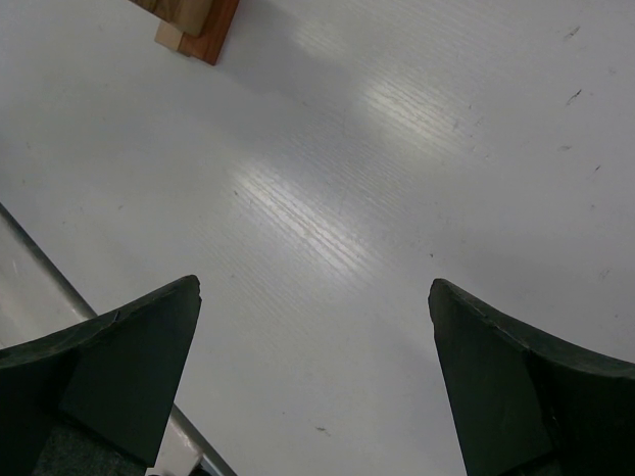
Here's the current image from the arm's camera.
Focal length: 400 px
farther from lens, the surface at (399,30) or the surface at (630,231) ... surface at (399,30)
the surface at (496,440) distance from lens (m) ... 0.088
depth to the surface at (175,461) (m) ... 0.360
the surface at (489,27) depth from viewpoint (m) ... 0.242
distance camera to the surface at (376,153) (m) ... 0.277
the surface at (190,335) camera depth (m) ... 0.144
distance from the surface at (630,231) to the surface at (489,27) (m) ... 0.146
